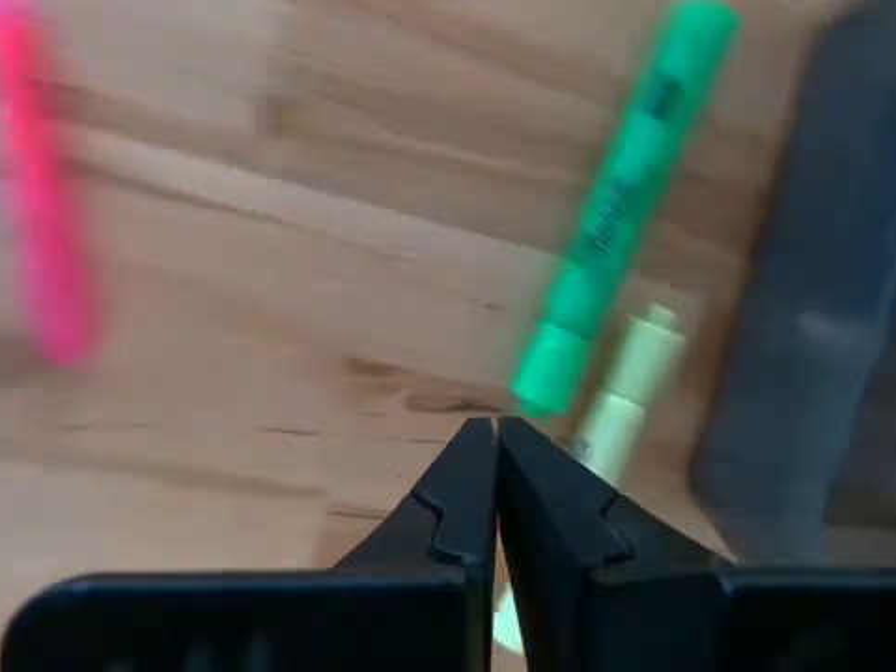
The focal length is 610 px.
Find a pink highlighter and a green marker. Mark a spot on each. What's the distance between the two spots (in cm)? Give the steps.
Pink highlighter: pixel (55, 279), depth ≈ 16.0 cm
Green marker: pixel (665, 105), depth ≈ 16.8 cm
Difference in the image plane ≈ 17.2 cm
Depth difference = 16.8 - 16.0 = 0.8 cm
Total distance = sqrt(difference in the image plane^2 + depth difference^2) = sqrt(17.2^2 + 0.8^2) = 17.2 cm
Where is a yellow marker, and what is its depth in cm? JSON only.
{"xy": [652, 344], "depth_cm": 19.1}
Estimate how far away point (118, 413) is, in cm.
17.5
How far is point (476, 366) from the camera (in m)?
0.191
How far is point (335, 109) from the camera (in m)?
0.164
